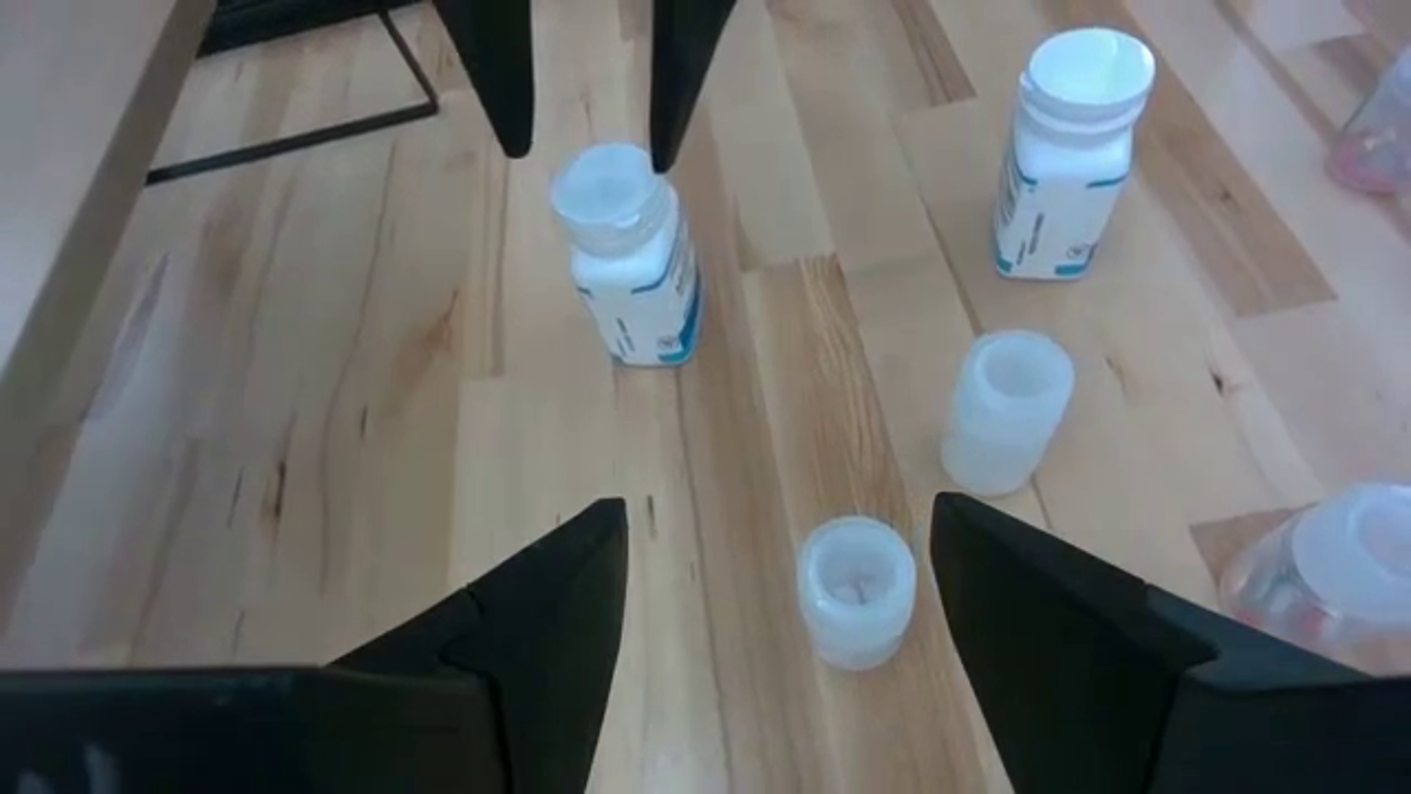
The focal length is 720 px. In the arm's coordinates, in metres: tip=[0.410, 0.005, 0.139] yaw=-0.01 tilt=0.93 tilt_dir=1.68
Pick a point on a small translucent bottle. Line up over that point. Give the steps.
Small translucent bottle: at (1010, 398)
Going straight down, the gripper lands at: (821, 703)
Gap right in the picture ≈ 0.063 m
Gap up in the picture ≈ 0.069 m
Picture right, in the arm's axes = (cos(yaw), sin(yaw)) = (cos(-0.01), sin(-0.01)) = (1.000, -0.010)
Picture up, in the arm's axes = (-sin(yaw), cos(yaw)) = (0.010, 1.000)
Move = gap right × picture right + gap up × picture up = 0.063 × (1.000, -0.010) + 0.069 × (0.010, 1.000) = (0.064, 0.068) m
New position = tip + move = (0.410, 0.005) + (0.064, 0.068) = (0.474, 0.073) m
Length of the move = √(0.064² + 0.068²) = 0.093 m
Lined up already (within 0.02 m)? 0.093 ≥ 0.02, so no
